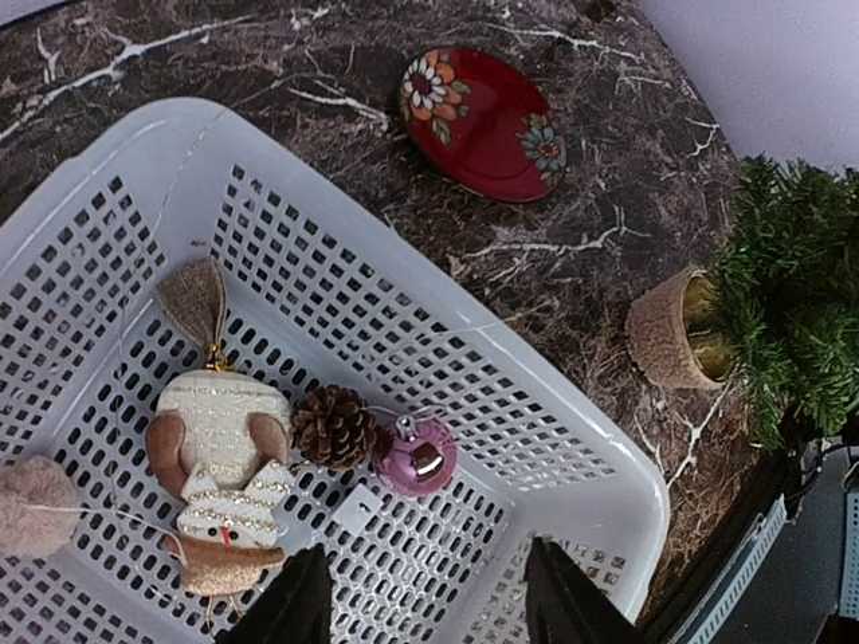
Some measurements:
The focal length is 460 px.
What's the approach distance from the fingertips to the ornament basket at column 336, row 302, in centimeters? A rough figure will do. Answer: 15 centimeters
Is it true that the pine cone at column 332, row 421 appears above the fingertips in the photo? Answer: Yes
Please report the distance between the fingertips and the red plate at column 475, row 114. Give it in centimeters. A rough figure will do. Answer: 35 centimeters
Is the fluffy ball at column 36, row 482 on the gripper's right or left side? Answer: Left
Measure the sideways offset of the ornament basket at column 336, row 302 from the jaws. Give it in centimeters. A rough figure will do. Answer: Left 4 centimeters
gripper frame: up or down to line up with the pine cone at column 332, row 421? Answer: Down
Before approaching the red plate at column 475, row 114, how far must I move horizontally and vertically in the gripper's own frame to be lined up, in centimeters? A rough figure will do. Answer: Right 4 centimeters and up 10 centimeters
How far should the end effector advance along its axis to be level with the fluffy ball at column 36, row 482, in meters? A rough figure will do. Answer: 0.05 meters
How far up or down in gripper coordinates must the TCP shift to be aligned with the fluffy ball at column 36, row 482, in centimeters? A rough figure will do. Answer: Down 5 centimeters
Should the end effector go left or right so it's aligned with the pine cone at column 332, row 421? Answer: Left
